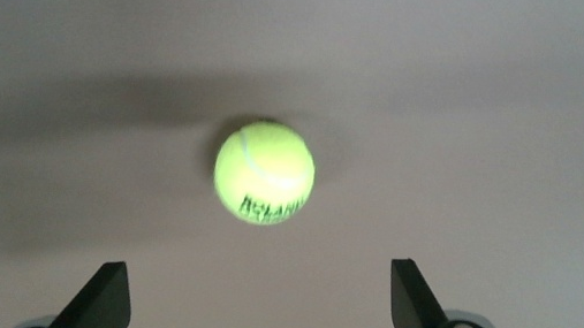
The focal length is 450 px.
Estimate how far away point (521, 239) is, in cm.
41.2
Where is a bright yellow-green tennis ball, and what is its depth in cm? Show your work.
Pixel: (265, 167)
Edges: (219, 196), (309, 151)
Apparent size = sqrt((309 - 219)^2 + (196 - 151)^2) = 101 px
Physical size: about 6.6 cm
Distance from the camera = focal length * physical size / apparent size = 450 * 6.6 / 101 = 29.4 cm
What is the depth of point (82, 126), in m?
0.309
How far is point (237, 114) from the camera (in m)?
0.321
